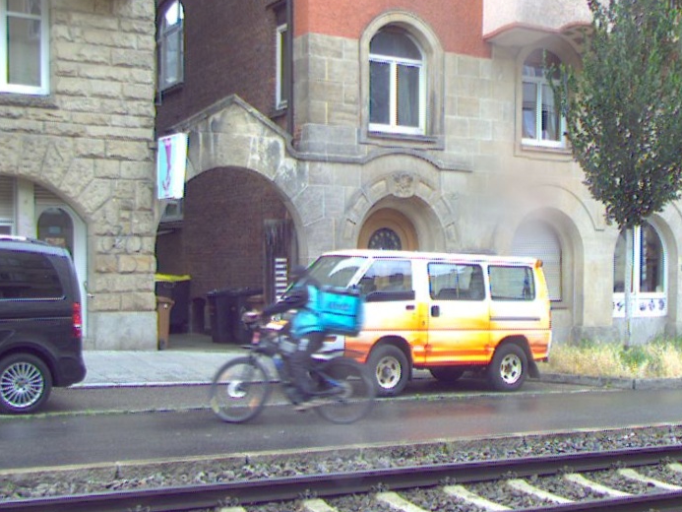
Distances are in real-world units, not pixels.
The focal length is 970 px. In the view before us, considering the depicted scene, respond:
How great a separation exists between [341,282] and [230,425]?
1996 millimetres

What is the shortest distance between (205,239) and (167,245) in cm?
226

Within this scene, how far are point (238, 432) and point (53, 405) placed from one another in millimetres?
2778

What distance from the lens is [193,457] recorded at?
7583 mm

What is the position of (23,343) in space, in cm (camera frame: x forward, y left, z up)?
(1076, 356, -94)

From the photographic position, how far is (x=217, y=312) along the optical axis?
19.5 metres

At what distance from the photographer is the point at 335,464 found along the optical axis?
7978 millimetres

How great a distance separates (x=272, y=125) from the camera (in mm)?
17559

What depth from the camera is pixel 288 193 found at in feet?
58.2

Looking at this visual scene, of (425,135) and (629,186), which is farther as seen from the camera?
(425,135)

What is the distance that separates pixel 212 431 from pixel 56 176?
6.75m

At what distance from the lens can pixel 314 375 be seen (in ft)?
34.5

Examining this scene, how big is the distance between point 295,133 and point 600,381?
23.0 ft

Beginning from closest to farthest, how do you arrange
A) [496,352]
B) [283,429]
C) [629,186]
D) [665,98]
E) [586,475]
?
[586,475] < [283,429] < [496,352] < [665,98] < [629,186]

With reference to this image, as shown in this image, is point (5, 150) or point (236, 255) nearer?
point (5, 150)

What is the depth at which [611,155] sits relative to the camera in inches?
708

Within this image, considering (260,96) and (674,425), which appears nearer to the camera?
(674,425)

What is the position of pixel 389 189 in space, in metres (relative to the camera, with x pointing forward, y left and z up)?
(19.03, -0.93, 1.24)

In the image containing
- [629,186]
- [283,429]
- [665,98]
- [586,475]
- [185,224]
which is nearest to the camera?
[586,475]

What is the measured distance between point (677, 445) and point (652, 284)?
14.7m

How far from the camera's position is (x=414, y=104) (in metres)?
19.6

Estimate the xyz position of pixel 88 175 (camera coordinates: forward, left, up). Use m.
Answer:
(15.78, 4.12, 1.24)

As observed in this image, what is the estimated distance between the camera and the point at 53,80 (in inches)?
609
